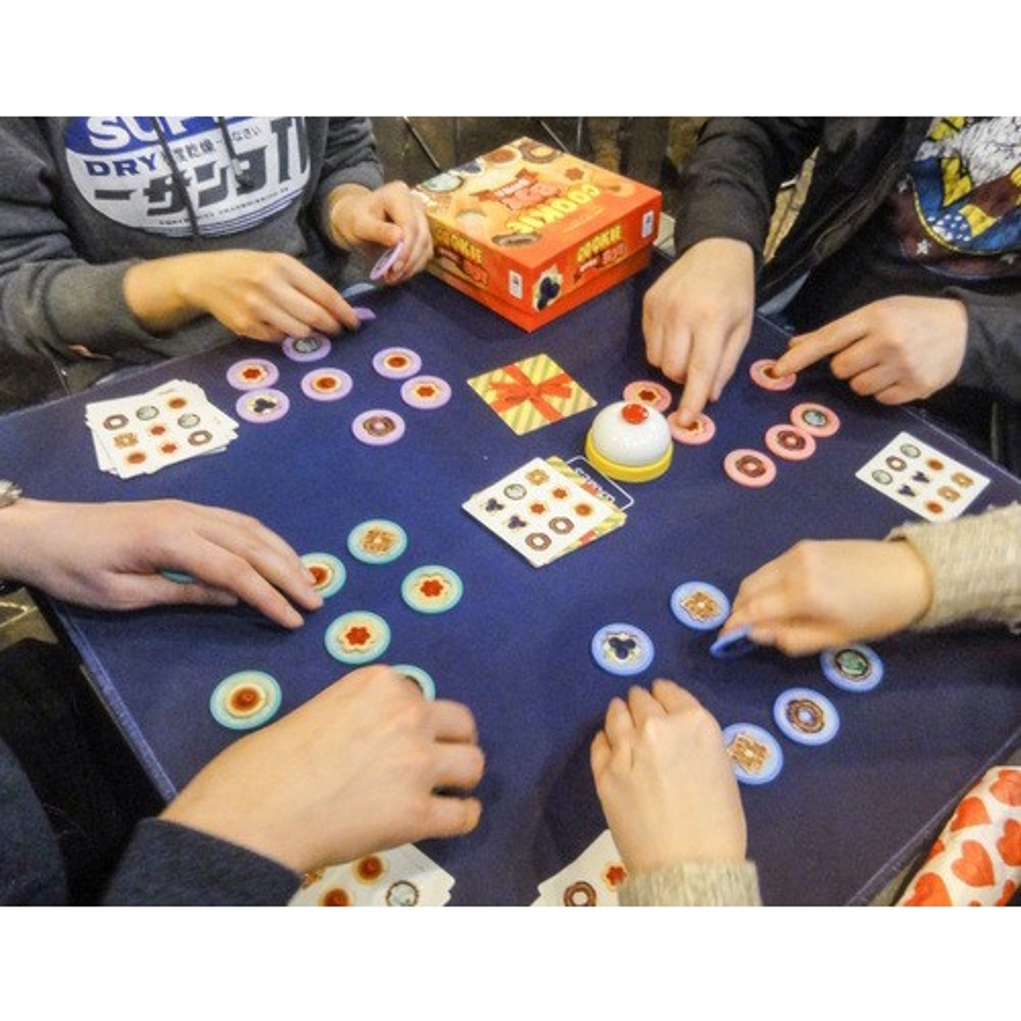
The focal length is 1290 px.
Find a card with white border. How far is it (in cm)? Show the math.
Position in the image: (921, 478)
Edge pixels: (868, 460), (977, 495)
Apparent size = sqrt((977 - 868)^2 + (495 - 460)^2) = 114 px
Real size ≈ 9.1 cm
Depth = focal length * real size / apparent size = 1290 * 9.1 / 114 = 103.0 cm
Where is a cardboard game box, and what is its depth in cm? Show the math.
Position in the image: (538, 229)
Edge pixels: (431, 227), (656, 231)
Apparent size = sqrt((656 - 431)^2 + (231 - 227)^2) = 225 px
Real size ≈ 20.9 cm
Depth = focal length * real size / apparent size = 1290 * 20.9 / 225 = 119.8 cm
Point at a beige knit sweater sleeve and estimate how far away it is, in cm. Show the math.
Position in the image: (693, 885)
Edge pixels: (617, 891), (758, 883)
Apparent size = sqrt((758 - 617)^2 + (891 - 883)^2) = 141 px
Real size ≈ 8.3 cm
Depth = focal length * real size / apparent size = 1290 * 8.3 / 141 = 75.9 cm
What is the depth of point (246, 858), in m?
0.76
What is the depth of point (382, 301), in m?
1.21
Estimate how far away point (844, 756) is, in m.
0.85
